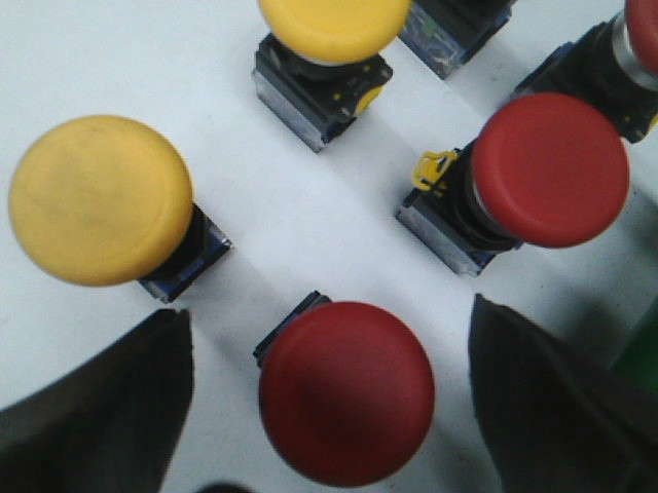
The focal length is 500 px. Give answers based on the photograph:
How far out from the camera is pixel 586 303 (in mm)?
192

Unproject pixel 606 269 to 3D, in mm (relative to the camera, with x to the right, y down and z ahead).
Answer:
(106, 18, 195)

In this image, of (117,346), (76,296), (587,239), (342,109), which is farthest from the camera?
(76,296)

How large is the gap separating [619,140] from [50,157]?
0.426ft

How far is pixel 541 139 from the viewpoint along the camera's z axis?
12.0 centimetres

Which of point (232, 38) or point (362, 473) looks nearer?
point (362, 473)

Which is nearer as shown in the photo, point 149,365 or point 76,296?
point 149,365

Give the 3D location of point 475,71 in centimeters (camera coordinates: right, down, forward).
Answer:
(5.8, -6.1, 20.3)

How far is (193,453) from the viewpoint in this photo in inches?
6.68

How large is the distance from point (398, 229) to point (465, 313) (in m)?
0.04

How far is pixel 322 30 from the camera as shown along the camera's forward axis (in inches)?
4.66

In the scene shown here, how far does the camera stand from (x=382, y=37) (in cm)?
12.1

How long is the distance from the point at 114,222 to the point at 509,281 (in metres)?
0.14

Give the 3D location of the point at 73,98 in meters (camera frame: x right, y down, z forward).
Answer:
(-0.093, -0.046, 0.184)

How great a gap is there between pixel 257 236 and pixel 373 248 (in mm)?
43

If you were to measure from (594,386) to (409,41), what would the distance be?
0.503 ft

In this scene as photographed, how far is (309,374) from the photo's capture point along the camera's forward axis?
10.6 centimetres

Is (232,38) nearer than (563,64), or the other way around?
(563,64)

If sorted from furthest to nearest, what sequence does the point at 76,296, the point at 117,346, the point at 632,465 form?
the point at 76,296
the point at 117,346
the point at 632,465

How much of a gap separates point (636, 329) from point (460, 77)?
0.373 ft

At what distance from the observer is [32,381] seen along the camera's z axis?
0.17 metres

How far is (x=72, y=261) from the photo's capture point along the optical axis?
4.14 inches

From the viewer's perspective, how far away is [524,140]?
0.12 m
